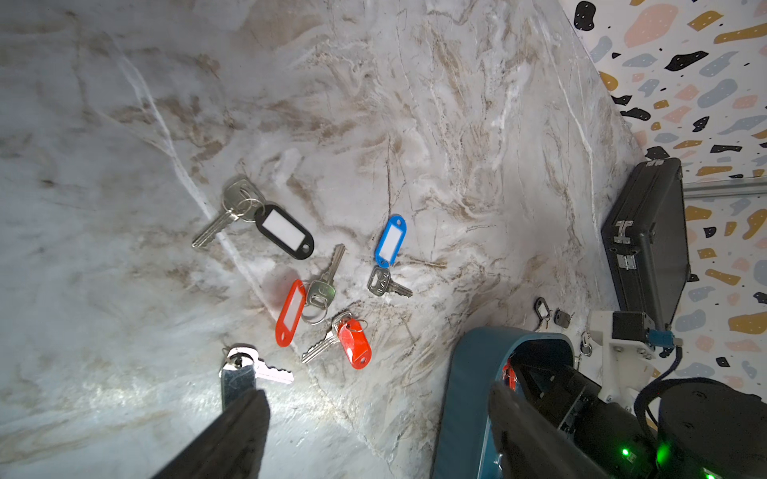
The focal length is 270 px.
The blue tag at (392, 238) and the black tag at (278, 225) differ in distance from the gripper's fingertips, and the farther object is the blue tag.
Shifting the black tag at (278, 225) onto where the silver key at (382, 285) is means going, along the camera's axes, 76 mm right, 48 mm down and 55 mm forward.
